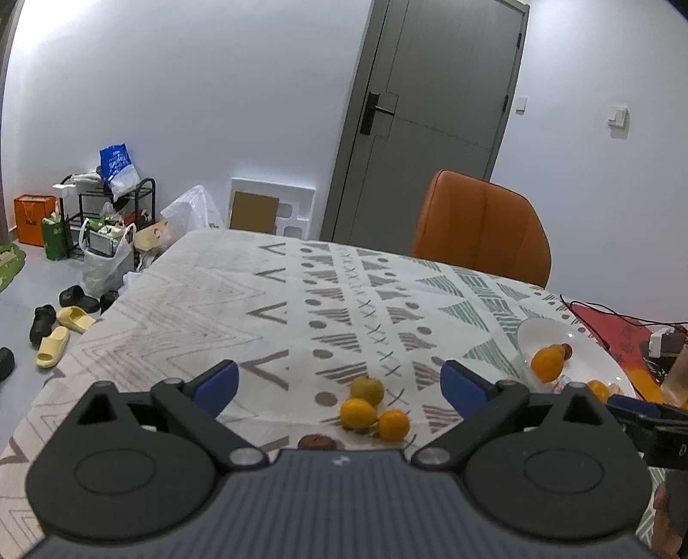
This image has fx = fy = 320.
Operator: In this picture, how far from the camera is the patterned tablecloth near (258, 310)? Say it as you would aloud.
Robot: Thirty-four centimetres.
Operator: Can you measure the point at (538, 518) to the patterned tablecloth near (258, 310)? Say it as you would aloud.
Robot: Thirty-two centimetres.
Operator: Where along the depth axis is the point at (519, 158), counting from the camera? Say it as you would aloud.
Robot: One hundred forty-one centimetres.
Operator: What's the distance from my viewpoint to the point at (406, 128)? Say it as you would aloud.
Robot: One hundred fifty-four centimetres.
